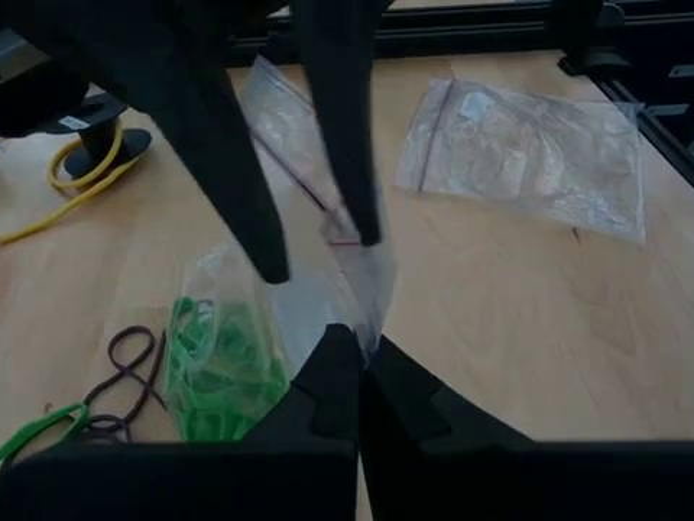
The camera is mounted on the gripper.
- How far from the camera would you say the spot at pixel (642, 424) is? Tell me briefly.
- Maybe 0.214 m.
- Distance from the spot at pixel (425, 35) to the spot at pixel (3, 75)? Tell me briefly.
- Roughly 0.411 m.
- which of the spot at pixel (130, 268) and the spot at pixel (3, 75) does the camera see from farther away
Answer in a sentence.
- It would be the spot at pixel (130, 268).
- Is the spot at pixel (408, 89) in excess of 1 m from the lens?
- nope
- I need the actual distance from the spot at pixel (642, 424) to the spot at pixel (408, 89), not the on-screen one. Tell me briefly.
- approx 0.315 m
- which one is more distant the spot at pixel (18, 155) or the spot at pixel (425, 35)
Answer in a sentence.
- That's the spot at pixel (425, 35).
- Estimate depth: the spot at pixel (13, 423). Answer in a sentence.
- The depth is 0.207 m.
